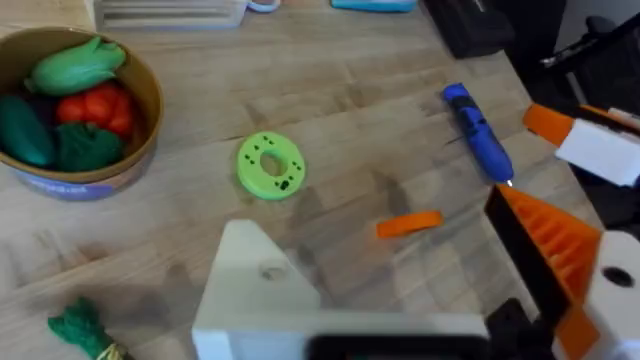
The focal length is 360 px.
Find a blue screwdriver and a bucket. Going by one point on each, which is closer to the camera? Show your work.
Blue screwdriver: at (487, 150), depth ~ 65.6 cm
Bucket: at (27, 45), depth ~ 31.0 cm
Depths: 31.0 < 65.6
Closer: bucket
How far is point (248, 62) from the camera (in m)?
0.52
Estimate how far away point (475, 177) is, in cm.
66.6
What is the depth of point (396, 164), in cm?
58.4
